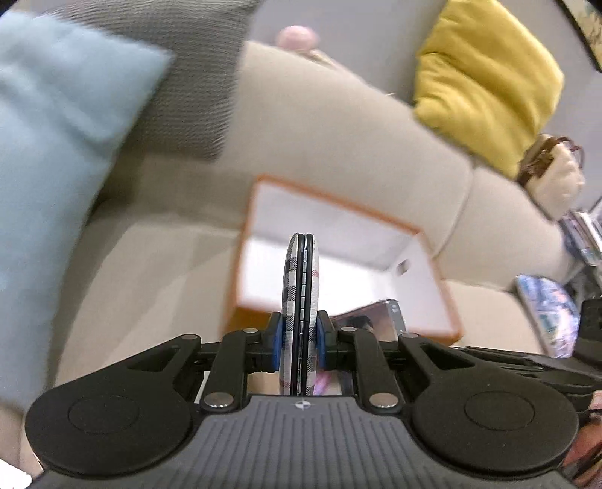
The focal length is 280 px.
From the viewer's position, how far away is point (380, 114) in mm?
435

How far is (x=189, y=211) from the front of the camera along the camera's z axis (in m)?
0.44

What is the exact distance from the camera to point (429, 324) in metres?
0.37

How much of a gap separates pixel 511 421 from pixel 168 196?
1.585 ft

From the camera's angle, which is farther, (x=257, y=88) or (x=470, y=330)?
(x=470, y=330)

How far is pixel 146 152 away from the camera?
14.69 inches

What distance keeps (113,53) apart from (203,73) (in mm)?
124

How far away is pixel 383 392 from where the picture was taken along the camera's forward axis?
62 mm

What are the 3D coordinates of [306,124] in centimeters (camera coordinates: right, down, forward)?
(0.4, -19.7, 41.2)

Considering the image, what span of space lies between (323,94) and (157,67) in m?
0.26

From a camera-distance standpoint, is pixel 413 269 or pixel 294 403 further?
pixel 413 269

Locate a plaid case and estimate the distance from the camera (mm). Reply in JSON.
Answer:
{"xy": [300, 301], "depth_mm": 127}

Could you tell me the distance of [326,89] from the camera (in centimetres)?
40.3

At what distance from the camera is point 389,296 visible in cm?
47.3

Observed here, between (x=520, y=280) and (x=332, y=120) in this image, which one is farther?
(x=520, y=280)

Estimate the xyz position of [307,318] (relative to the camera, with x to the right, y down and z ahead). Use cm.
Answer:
(0.2, 3.0, 12.5)

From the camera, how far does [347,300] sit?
1.372ft

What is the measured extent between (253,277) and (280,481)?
0.35m

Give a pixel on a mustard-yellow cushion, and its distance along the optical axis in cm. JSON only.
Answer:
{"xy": [485, 83], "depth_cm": 41.4}
